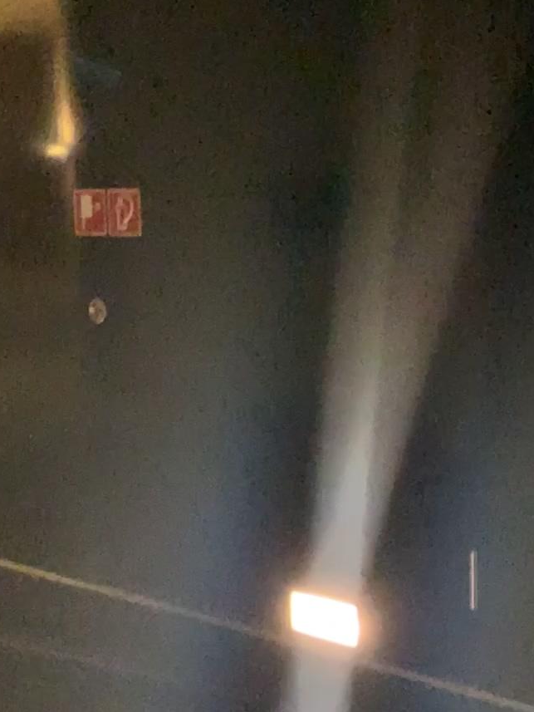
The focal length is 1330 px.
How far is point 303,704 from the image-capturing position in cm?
401

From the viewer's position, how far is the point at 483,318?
11.4ft

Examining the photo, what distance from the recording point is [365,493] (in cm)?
381

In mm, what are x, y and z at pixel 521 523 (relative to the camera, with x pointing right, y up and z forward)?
(666, -441, 3520)

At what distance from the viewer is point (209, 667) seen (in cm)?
425

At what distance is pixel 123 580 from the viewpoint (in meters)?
4.50

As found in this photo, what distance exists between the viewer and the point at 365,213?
3.66 m

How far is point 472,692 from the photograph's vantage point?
367cm

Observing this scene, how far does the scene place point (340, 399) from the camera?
12.5ft

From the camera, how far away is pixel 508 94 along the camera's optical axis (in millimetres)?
3347
